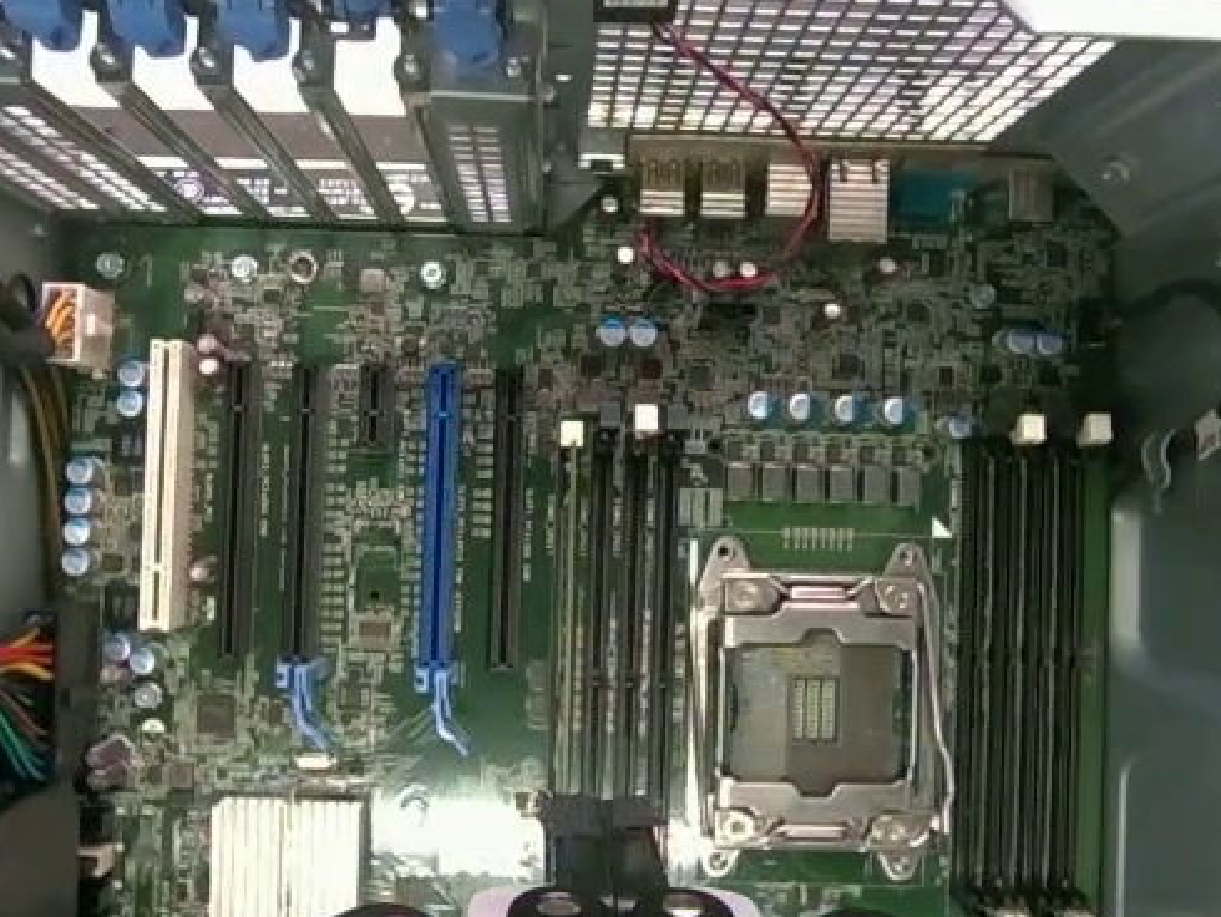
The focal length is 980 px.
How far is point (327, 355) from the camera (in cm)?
30.4
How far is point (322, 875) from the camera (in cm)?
29.0
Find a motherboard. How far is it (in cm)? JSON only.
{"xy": [467, 536], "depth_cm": 30.3}
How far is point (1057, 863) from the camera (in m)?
0.297
